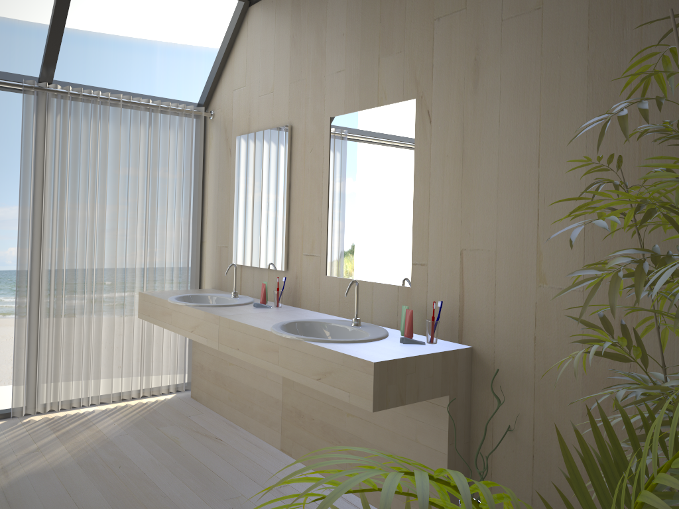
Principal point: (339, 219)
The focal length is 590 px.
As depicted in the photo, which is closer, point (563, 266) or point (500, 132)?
point (563, 266)

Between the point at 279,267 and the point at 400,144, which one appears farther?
the point at 279,267

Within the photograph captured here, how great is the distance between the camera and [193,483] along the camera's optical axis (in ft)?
9.22

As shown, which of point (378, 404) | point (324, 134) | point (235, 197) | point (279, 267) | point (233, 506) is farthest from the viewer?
point (235, 197)

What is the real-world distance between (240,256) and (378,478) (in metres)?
1.79

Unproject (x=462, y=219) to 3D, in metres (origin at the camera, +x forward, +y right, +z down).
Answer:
(2.45, 0.51, 0.00)

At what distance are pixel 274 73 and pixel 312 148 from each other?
670 mm

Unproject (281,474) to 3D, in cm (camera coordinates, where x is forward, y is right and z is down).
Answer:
(294, -29, 128)

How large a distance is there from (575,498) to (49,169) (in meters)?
3.39

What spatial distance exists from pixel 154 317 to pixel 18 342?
82 centimetres

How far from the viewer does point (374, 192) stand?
2.90m

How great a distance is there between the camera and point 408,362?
216 cm

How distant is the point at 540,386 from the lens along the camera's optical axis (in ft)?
7.01

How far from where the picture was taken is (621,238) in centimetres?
192

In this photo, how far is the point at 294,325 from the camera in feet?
9.24

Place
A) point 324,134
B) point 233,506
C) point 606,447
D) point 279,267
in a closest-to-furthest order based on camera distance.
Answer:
point 606,447, point 233,506, point 324,134, point 279,267

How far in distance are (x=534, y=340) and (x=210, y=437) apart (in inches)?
82.7

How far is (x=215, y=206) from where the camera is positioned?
429cm

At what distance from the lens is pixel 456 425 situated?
7.64 feet

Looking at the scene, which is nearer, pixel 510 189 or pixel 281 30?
pixel 510 189

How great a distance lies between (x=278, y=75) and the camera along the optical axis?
3641 millimetres

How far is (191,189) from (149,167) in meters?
0.35

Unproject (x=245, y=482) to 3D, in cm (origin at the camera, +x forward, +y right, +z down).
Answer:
(283, -45, 127)
